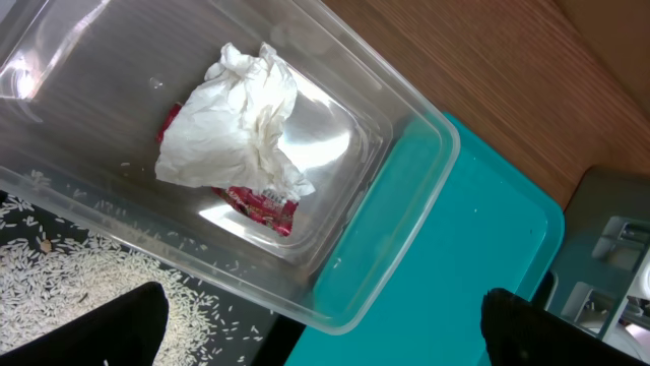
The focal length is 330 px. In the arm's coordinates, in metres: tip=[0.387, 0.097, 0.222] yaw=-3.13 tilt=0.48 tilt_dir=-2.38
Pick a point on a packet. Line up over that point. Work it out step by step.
Packet: pixel (266, 203)
Where the gripper would land: (245, 195)
Offset right in the image ≈ 0.017 m
Offset up in the image ≈ -0.009 m
Image right, in the arm's axes = (cos(yaw), sin(yaw)) = (cos(-3.13), sin(-3.13)) = (-1.000, -0.012)
Image up, in the arm's axes = (-sin(yaw), cos(yaw)) = (0.012, -1.000)
Move = offset right * image right + offset up * image up = 0.017 * (-1.000, -0.012) + (-0.009) * (0.012, -1.000) = (-0.017, 0.009) m
Target = tip + move = (0.387, 0.097) + (-0.017, 0.009) = (0.370, 0.106) m
Distance to move = sqrt((-0.017)^2 + 0.009^2) = 0.019 m
Lined up before moving (within 0.02 m)? 0.019 < 0.02, so yes
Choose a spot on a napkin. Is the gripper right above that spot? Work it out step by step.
Napkin: pixel (239, 121)
Where the gripper would land: (245, 195)
Offset right in the image ≈ -0.003 m
Offset up in the image ≈ 0.058 m
Image right, in the arm's axes = (cos(yaw), sin(yaw)) = (cos(-3.13), sin(-3.13)) = (-1.000, -0.012)
Image up, in the arm's axes = (-sin(yaw), cos(yaw)) = (0.012, -1.000)
Move = offset right * image right + offset up * image up = -0.003 * (-1.000, -0.012) + 0.058 * (0.012, -1.000) = (0.004, -0.058) m
Target = tip + move = (0.387, 0.097) + (0.004, -0.058) = (0.391, 0.039) m
Distance to move = sqrt(0.004^2 + (-0.058)^2) = 0.058 m
Lined up (within 0.02 m)? 0.058 >= 0.02, so no
